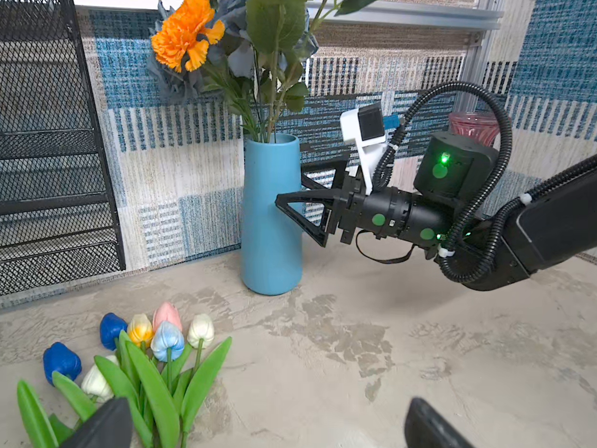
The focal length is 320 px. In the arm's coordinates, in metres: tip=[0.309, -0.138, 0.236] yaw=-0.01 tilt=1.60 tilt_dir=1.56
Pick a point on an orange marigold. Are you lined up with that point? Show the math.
Orange marigold: at (176, 42)
Where the gripper would land if it went straight down: below the picture
Error right in the picture ≈ -0.084 m
Error up in the picture ≈ 0.304 m
Picture right, in the arm's axes = (cos(yaw), sin(yaw)) = (cos(-0.01), sin(-0.01)) = (1.000, -0.010)
Picture up, in the arm's axes = (-sin(yaw), cos(yaw)) = (0.010, 1.000)
Move = error right × picture right + error up × picture up = -0.084 × (1.000, -0.010) + 0.304 × (0.010, 1.000) = (-0.081, 0.305) m
Target = tip + move = (0.309, -0.138) + (-0.081, 0.305) = (0.228, 0.167) m
Length of the move = √((-0.081)² + 0.305²) = 0.316 m
Lined up (within 0.02 m)? 0.316 ≥ 0.02, so no
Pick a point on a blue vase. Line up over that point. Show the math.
Blue vase: at (271, 234)
Where the gripper would land if it went straight down: below the picture
Error right in the picture ≈ 0.012 m
Error up in the picture ≈ 0.346 m
Picture right, in the arm's axes = (cos(yaw), sin(yaw)) = (cos(-0.01), sin(-0.01)) = (1.000, -0.010)
Picture up, in the arm's axes = (-sin(yaw), cos(yaw)) = (0.010, 1.000)
Move = error right × picture right + error up × picture up = 0.012 × (1.000, -0.010) + 0.346 × (0.010, 1.000) = (0.015, 0.346) m
Target = tip + move = (0.309, -0.138) + (0.015, 0.346) = (0.324, 0.208) m
Length of the move = √(0.015² + 0.346²) = 0.346 m
Lined up to begin with (within 0.02 m)? 0.346 ≥ 0.02, so no
